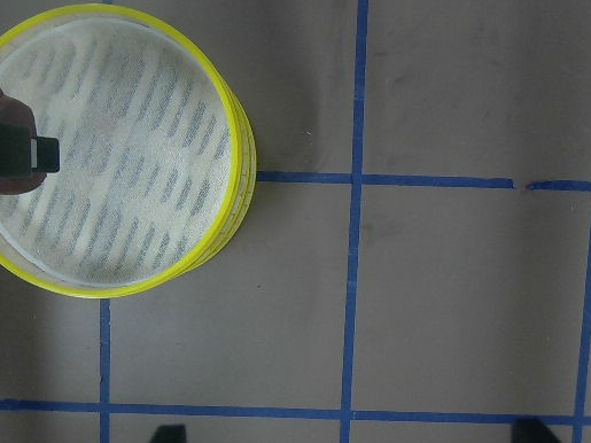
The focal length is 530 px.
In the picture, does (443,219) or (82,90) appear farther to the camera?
(443,219)

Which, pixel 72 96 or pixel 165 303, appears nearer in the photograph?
pixel 72 96

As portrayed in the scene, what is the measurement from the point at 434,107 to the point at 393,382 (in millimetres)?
276

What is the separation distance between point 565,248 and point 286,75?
32.2 centimetres

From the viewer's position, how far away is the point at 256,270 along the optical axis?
525 millimetres

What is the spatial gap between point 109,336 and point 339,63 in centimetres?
35.1

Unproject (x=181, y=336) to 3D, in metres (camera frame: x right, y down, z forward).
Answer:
(-0.114, 0.116, 0.532)

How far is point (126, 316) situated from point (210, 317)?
8.4cm

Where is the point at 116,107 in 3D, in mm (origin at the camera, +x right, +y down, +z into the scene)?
(-143, -91, 431)

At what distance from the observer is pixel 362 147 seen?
51.4 centimetres

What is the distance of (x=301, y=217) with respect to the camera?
52.0cm

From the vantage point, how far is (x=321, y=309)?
52.6 centimetres

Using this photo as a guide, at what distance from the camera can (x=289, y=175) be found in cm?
51.7

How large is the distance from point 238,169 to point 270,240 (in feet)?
0.466

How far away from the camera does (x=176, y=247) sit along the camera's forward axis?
1.424 feet

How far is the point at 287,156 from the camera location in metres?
0.516

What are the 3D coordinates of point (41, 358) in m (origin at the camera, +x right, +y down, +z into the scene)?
(-0.255, 0.138, 0.537)

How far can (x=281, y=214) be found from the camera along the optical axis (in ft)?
1.707

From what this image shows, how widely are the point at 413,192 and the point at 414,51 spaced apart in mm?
134

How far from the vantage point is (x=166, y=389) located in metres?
0.536

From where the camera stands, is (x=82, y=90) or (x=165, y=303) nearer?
(x=82, y=90)
